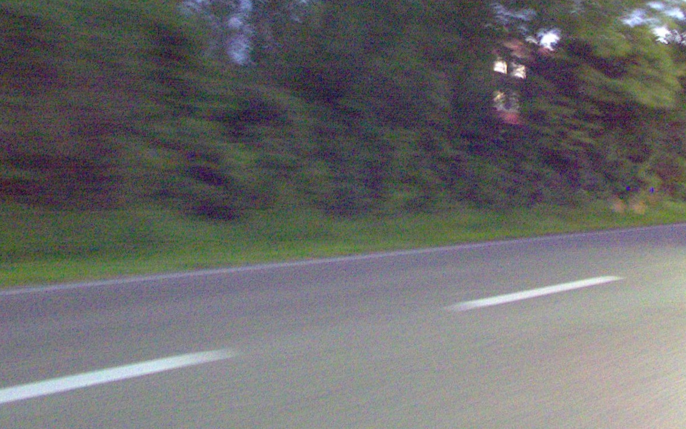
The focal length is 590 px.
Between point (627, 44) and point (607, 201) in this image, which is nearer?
point (627, 44)

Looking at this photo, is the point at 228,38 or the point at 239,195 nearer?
the point at 239,195

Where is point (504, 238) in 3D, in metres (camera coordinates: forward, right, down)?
(12.57, 3.54, 0.52)

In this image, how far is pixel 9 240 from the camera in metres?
9.63

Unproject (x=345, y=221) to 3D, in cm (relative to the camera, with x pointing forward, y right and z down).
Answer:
(1341, 8, 15)

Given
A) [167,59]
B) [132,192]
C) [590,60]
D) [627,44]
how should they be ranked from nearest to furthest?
[132,192]
[167,59]
[627,44]
[590,60]

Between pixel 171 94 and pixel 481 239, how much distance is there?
24.9 feet

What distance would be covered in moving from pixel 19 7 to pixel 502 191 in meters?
13.9

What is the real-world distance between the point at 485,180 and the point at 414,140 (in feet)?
9.03

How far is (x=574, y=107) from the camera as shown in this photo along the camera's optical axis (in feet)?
73.1

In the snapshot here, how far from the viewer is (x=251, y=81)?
1577 cm

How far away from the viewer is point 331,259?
9.76 m

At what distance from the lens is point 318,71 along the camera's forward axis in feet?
51.7

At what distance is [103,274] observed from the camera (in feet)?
27.2

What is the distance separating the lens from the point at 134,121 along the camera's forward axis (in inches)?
476

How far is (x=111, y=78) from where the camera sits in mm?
12184

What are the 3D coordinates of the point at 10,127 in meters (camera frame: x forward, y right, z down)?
(10.16, -5.35, -1.39)

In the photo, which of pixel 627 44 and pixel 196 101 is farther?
pixel 627 44

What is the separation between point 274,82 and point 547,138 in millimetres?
9944

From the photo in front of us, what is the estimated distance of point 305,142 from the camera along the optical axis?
1487 centimetres

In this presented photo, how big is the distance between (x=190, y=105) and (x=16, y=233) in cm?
440

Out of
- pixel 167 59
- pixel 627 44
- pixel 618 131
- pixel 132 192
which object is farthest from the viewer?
pixel 618 131

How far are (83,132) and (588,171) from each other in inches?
690
